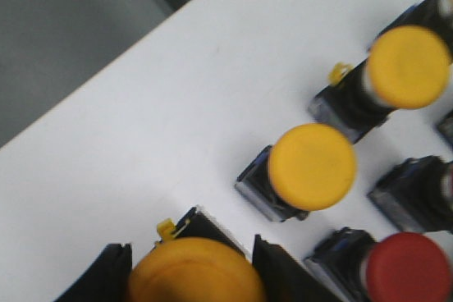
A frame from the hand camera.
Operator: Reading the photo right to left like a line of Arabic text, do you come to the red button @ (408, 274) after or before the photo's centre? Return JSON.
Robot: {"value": "before"}
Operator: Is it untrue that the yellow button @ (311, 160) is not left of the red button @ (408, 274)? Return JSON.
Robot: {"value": "yes"}
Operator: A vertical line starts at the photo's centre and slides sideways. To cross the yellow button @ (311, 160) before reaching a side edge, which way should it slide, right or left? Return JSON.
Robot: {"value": "right"}
